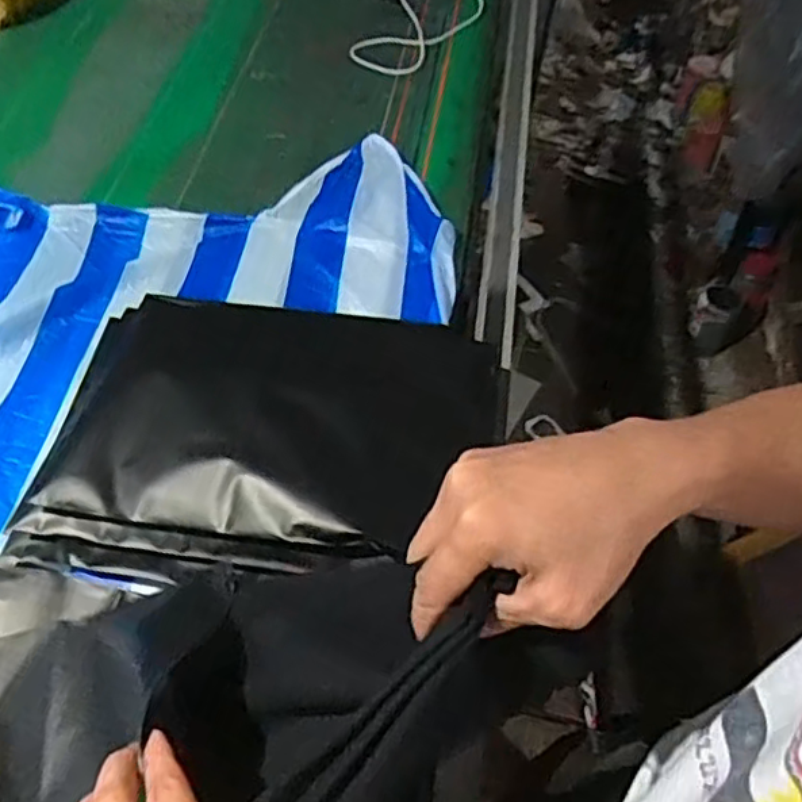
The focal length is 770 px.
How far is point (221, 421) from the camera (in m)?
0.615
